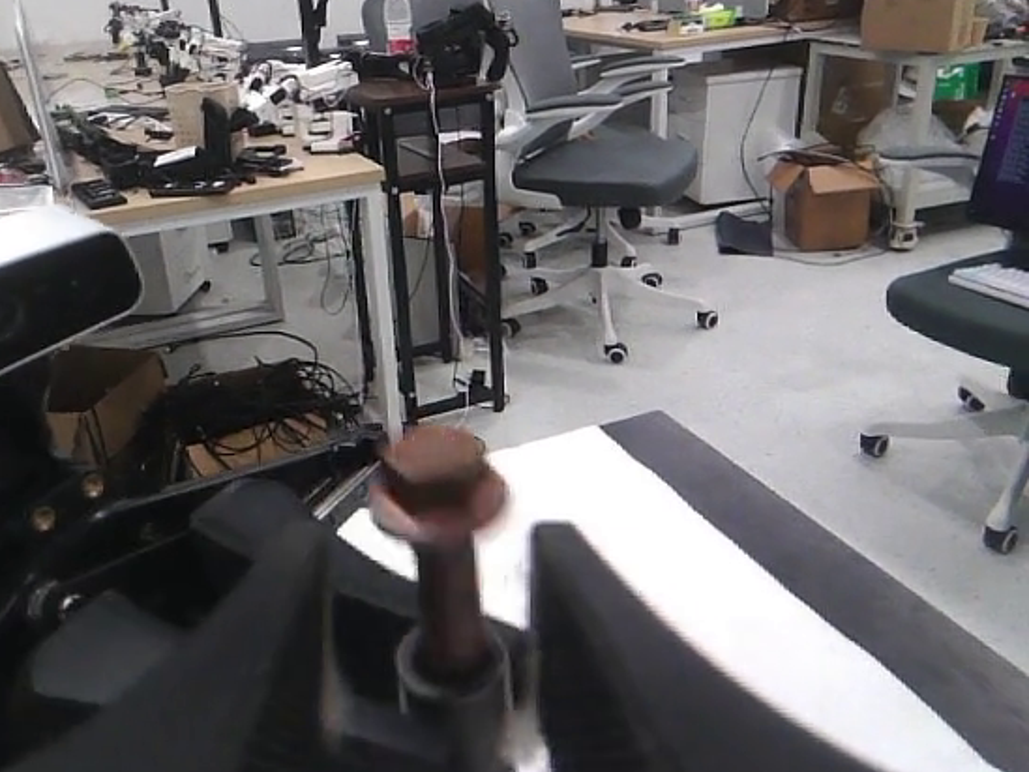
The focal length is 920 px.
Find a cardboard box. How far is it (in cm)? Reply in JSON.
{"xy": [823, 201], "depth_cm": 322.0}
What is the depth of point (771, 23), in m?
3.494
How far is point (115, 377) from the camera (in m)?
2.257
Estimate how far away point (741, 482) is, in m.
0.789
